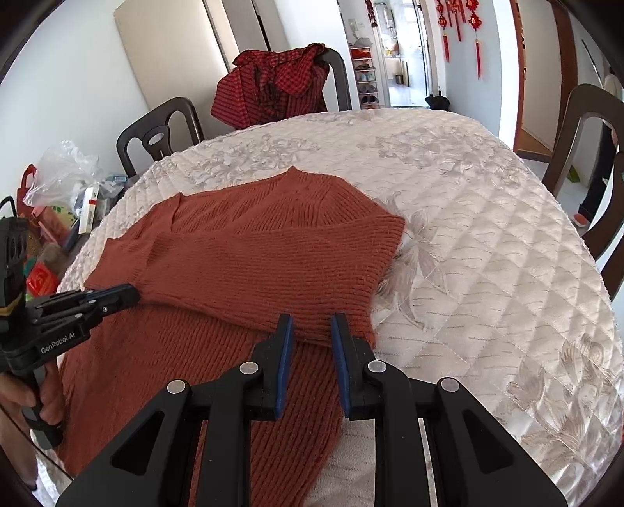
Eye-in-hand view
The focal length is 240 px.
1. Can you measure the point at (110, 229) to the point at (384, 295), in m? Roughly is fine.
Approx. 0.50 m
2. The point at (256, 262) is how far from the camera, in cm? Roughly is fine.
Approx. 17 cm
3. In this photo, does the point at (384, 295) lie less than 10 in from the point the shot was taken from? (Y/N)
Y
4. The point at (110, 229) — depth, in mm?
Approx. 357 mm
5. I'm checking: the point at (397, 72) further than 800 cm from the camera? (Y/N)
N
